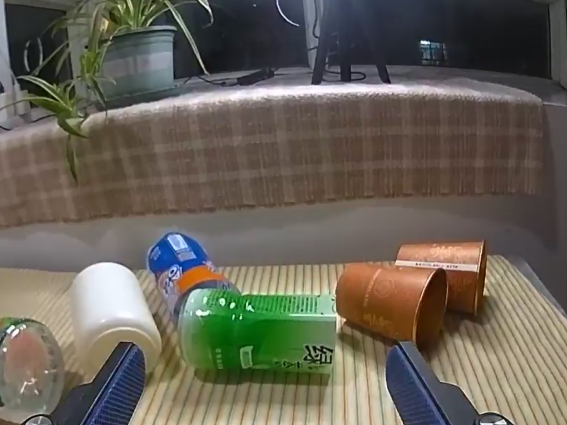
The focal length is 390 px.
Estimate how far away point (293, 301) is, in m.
0.285
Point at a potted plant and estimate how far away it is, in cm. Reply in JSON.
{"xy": [132, 49], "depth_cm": 48.4}
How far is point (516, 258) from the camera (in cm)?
40.7
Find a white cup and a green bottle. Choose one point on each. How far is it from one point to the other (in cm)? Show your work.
White cup: at (111, 312), depth ≈ 26.8 cm
Green bottle: at (226, 329), depth ≈ 27.0 cm
Gap in the image plane ≈ 8.7 cm
Depth gap = 27.0 - 26.8 = 0.2 cm
Straight-line distance = √(gap in the image plane² + depth gap²) = √(8.7² + 0.2²) = 8.7 cm
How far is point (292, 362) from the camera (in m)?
0.269
